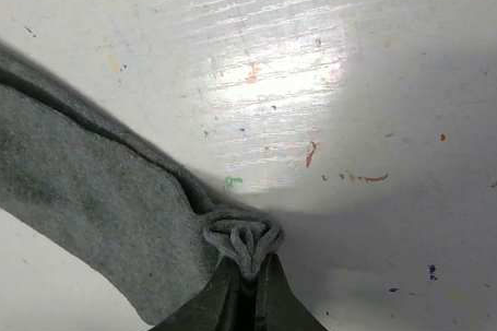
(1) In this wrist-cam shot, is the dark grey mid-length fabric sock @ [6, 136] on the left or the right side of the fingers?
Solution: left
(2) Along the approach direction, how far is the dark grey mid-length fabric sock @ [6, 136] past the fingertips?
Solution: approximately 45 millimetres
